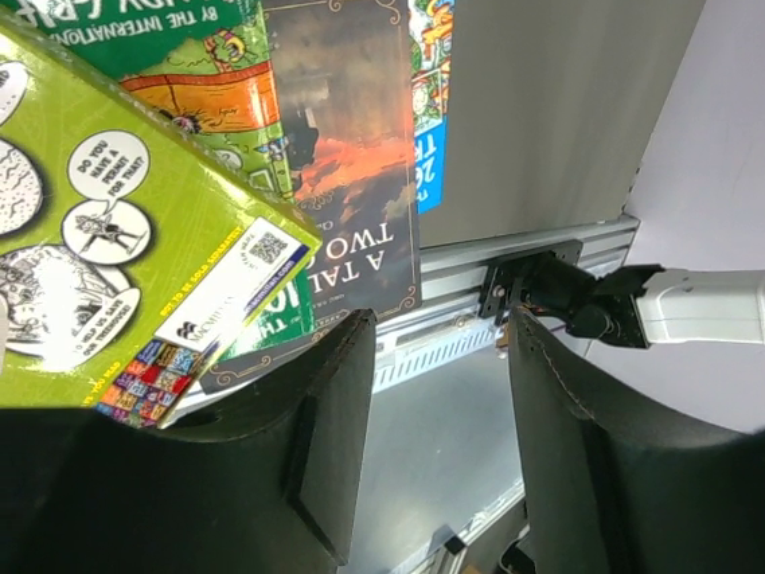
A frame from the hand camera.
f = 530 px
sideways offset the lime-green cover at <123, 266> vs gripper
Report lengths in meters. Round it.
0.12 meters to the left
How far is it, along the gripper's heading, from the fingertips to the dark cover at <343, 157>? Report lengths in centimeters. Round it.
13 centimeters
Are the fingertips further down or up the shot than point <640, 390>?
up
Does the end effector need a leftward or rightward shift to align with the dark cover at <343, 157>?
left
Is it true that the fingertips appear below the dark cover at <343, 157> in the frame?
yes
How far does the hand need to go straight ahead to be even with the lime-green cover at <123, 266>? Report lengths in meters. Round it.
0.04 meters
